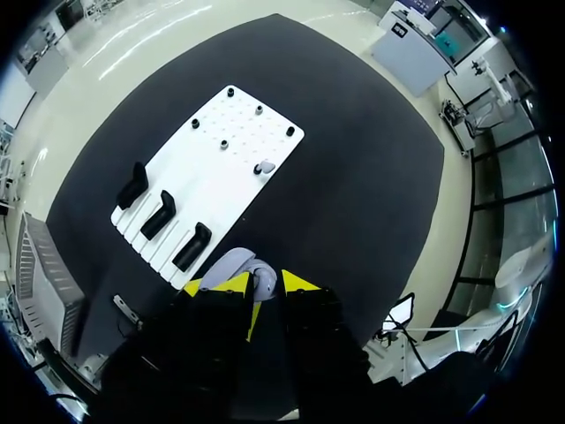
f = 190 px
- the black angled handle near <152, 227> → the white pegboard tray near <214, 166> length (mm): 116
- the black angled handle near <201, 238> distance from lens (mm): 210
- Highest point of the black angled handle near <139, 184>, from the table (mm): 40
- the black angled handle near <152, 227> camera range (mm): 197
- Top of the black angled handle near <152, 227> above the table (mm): 41
